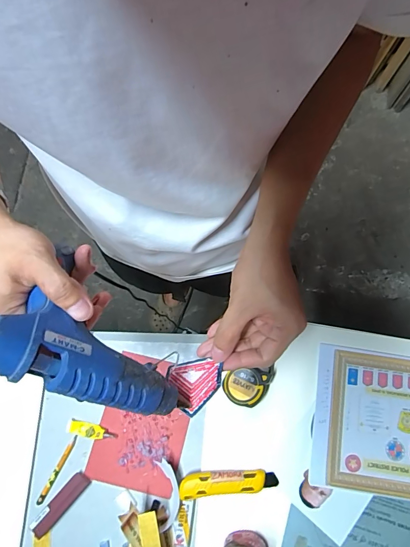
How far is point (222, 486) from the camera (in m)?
0.519
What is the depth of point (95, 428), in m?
0.546
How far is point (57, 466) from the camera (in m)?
0.537
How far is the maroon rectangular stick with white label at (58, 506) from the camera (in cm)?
52.3
